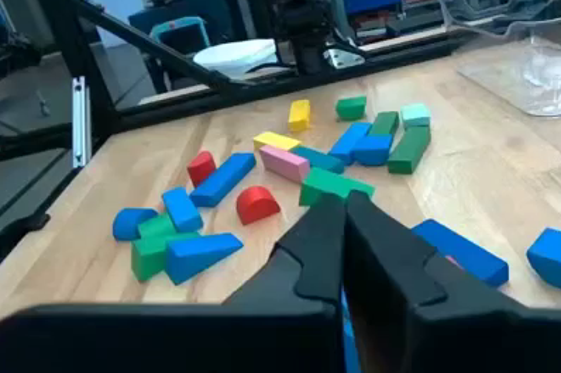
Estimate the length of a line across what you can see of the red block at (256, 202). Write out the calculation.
Real size ≈ 3.6 cm
Endpoints: (237, 210), (272, 196)
Apparent size = √((272 - 237)² + (210 - 196)²) = 38 px
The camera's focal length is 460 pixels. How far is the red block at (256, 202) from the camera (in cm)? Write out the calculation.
Depth = focal length · real size / apparent size = 460 · 3.6 / 38 = 43.6 cm
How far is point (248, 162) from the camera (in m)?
0.523
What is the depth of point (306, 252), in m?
0.073
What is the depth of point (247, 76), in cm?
88.9
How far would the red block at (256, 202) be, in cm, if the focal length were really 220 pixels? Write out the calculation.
Depth = focal length · real size / apparent size = 220 · 3.6 / 38 = 20.8 cm
